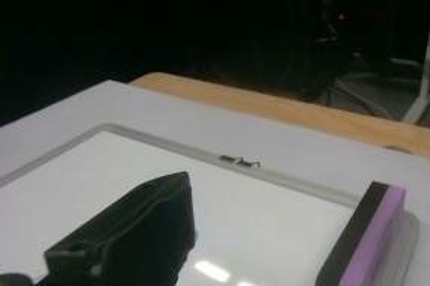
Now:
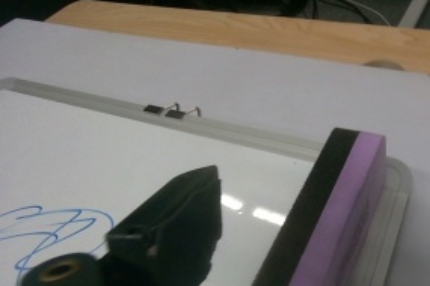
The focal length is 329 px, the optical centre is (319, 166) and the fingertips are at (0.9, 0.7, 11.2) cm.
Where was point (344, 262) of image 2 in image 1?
[377, 264]
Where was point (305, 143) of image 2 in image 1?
[343, 194]
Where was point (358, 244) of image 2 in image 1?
[384, 257]
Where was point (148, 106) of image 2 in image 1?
[223, 155]
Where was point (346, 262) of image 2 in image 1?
[378, 265]
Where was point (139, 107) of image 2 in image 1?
[215, 156]
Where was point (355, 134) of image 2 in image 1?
[386, 186]
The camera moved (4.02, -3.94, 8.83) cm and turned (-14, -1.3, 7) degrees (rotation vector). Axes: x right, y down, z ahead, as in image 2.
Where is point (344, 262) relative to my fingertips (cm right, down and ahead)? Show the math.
Same point in image 1: (377, 264)
Lens distortion: small
Corrected for the turn = (377, 264) rotated by (14, 1.3, -7) degrees = (389, 173)
Parallax in y = 173 - 262 = -89 px
Pixels from centre = 173 - 166 = 7 px
Depth = (focal length * move down - pixels from centre * move ahead) / parallax = (329 * (-3.94) - 7 * 8.83) / (-89) = (-1296.26 - 61.81) / (-89) = -1358.07 / (-89) = 15.3 cm
Right of the camera = (x - centre x) * depth / focal length = (344 - 319) * 15.3 / 329 = 1.2 cm
Down from the camera = (y - centre y) * depth / focal length = (262 - 166) * 15.3 / 329 = 4.5 cm
From the fingertips = (right, down, depth) - fingertips = (1.2, 4.5, 15.3) - (0.9, 0.7, 11.2) = (0.3, 3.8, 4.1) cm
Between the fingers? no
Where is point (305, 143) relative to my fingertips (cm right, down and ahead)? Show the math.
Same point in image 1: (343, 194)
Lens distortion: small
Corrected for the turn = (343, 194) rotated by (14, 1.3, -7) degrees = (349, 110)
Parallax in x = 349 - 305 = 44 px
Pixels from centre = 349 - 319 = 30 px
Depth = (focal length * move right - pixels from centre * move ahead) / parallax = (329 * 4.02 - 30 * 8.83) / 44 = (1322.58 - 264.9) / 44 = 1057.68 / 44 = 24.0 cm
Right of the camera = (x - centre x) * depth / focal length = (305 - 319) * 24.0 / 329 = -1.0 cm
Down from the camera = (y - centre y) * depth / focal length = (143 - 166) * 24.0 / 329 = -1.7 cm
From the fingertips = (right, down, depth) - fingertips = (-1.0, -1.7, 24.0) - (0.9, 0.7, 11.2) = (-1.9, -2.4, 12.8) cm
Between the fingers? no
